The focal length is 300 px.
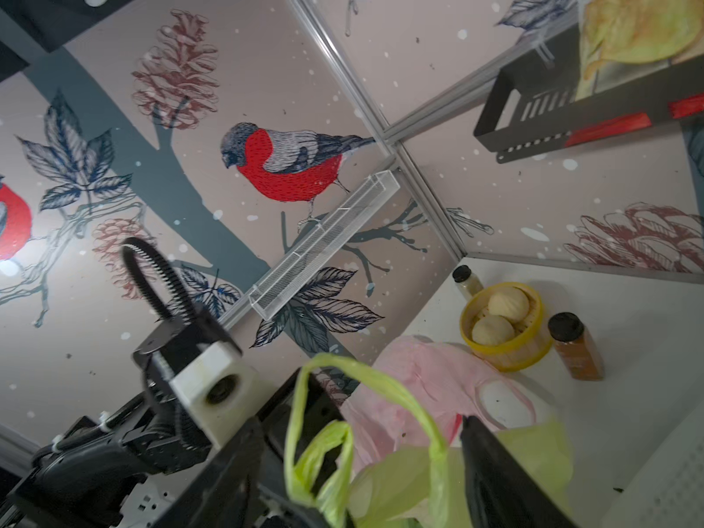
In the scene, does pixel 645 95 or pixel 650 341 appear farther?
pixel 650 341

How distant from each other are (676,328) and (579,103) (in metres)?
0.373

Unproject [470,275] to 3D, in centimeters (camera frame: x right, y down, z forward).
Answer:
(27.1, 2.4, 67.2)

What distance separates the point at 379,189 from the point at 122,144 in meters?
0.562

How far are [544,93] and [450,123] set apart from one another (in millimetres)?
264

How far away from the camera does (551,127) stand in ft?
1.104

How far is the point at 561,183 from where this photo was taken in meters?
0.573

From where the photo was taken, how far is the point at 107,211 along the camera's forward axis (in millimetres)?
624

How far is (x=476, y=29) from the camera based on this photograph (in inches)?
19.05

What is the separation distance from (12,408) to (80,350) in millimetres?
140

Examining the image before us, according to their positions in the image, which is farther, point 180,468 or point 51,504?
point 51,504

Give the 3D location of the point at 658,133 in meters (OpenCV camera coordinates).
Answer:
(0.444, -0.177, 0.416)

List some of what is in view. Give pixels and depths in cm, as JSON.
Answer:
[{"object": "brown black-capped spice jar", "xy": [574, 350], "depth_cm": 42.7}]

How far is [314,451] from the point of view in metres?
0.177

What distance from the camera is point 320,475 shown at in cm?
17.9

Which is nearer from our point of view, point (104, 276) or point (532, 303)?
point (532, 303)

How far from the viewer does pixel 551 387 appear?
0.487m

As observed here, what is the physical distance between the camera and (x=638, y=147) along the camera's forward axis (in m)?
0.445
